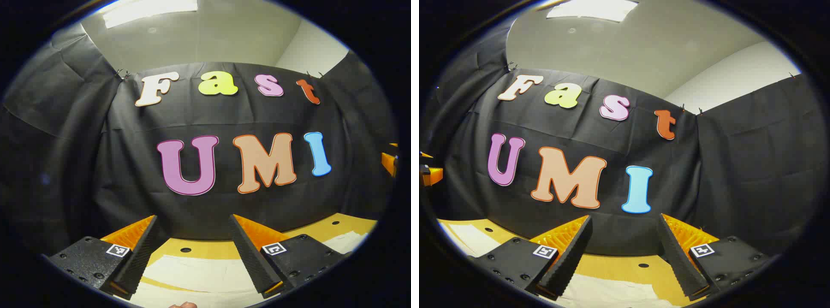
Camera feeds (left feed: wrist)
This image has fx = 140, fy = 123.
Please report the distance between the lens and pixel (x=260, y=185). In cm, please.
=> Roughly 60.4 centimetres
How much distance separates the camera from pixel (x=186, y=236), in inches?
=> Roughly 24.2 inches
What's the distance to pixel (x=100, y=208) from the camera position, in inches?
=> Roughly 22.4 inches
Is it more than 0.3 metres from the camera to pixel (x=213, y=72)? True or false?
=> True
